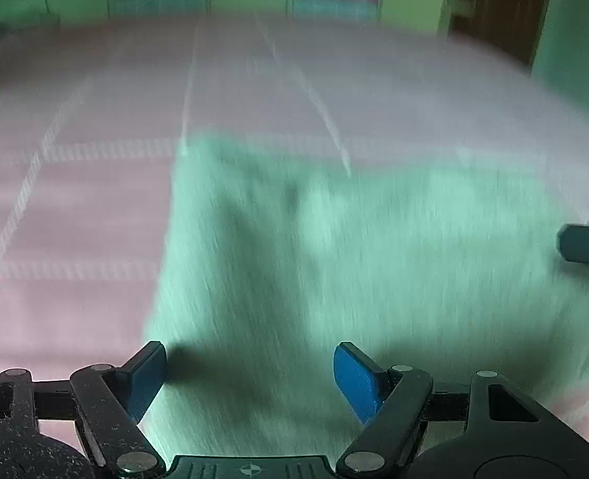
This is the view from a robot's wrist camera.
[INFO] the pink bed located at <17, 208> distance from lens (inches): 11.1
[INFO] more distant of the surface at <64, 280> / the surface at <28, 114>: surface at <28, 114>
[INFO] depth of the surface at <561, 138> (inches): 20.2
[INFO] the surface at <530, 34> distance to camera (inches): 77.0
